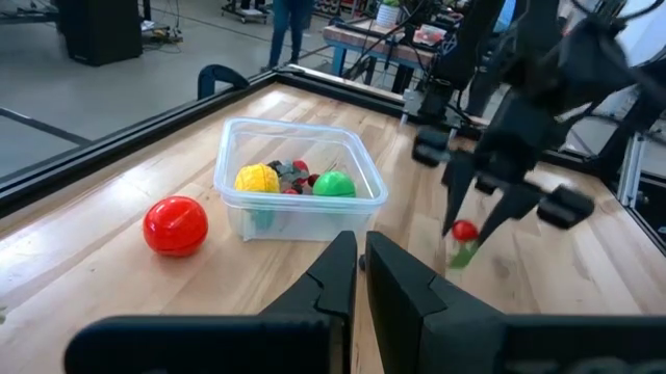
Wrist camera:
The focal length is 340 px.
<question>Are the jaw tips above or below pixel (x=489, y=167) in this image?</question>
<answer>Below.</answer>
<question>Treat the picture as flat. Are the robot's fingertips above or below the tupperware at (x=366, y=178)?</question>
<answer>Below.</answer>
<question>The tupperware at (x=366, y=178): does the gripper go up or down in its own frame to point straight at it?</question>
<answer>Down.</answer>
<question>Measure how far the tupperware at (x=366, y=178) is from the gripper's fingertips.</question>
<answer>0.248 m.</answer>
